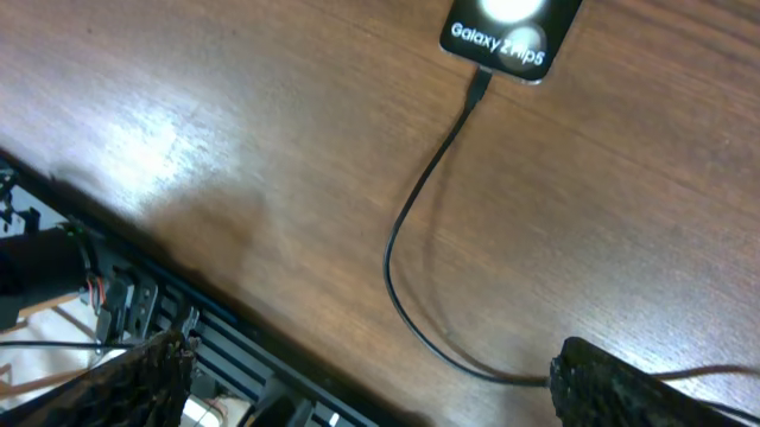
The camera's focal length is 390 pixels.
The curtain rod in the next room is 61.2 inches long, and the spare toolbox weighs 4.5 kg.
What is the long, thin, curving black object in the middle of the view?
A black cable
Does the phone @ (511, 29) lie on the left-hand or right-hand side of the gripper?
right
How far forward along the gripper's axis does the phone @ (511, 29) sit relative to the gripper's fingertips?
roughly 18.7 cm
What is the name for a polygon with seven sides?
A heptagon
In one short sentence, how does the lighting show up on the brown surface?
Bright light reflects off it as glare.
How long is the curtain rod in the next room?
The curtain rod is 61.2 inches long.
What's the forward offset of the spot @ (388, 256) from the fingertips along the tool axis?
roughly 17.9 cm
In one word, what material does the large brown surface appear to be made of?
Wood
